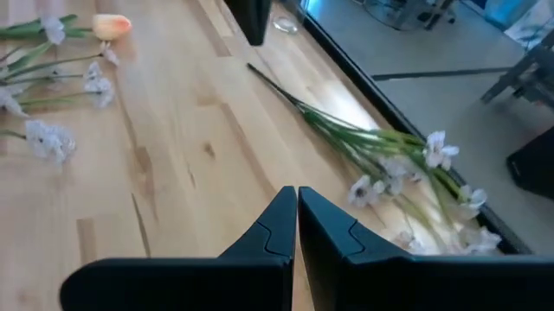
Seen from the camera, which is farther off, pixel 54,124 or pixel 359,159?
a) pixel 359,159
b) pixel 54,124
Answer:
a)
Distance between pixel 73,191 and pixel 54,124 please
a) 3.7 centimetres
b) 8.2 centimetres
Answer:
b)
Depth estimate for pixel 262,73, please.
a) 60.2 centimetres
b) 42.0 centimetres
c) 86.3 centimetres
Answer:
b)
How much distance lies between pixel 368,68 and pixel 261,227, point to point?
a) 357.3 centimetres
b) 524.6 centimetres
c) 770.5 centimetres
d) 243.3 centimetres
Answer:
d)
